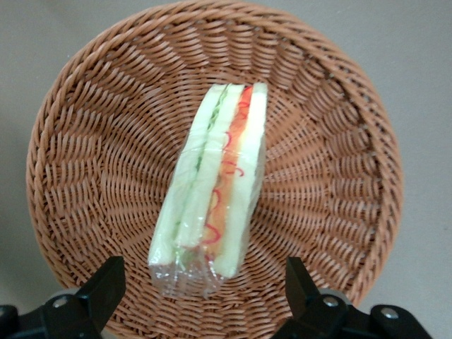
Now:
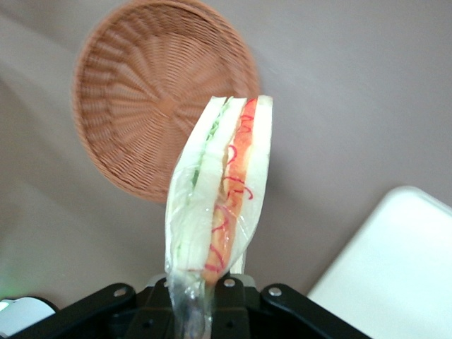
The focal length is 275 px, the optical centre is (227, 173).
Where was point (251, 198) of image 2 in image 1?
moved
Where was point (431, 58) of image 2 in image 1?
out of view
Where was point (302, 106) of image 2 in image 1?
[407, 263]
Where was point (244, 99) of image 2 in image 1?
moved
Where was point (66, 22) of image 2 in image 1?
out of view
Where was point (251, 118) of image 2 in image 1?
moved
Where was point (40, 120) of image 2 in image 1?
out of view
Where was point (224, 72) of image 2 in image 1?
[323, 178]
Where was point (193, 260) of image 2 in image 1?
moved
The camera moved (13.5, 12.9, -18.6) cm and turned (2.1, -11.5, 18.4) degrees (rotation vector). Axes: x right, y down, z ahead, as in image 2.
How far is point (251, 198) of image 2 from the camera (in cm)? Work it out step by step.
Same point in image 1: it moved, so can't triangulate
Estimated depth: about 14.4 cm
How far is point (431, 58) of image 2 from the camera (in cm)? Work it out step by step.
Same point in image 1: out of view, so can't triangulate
Estimated depth: about 36.7 cm
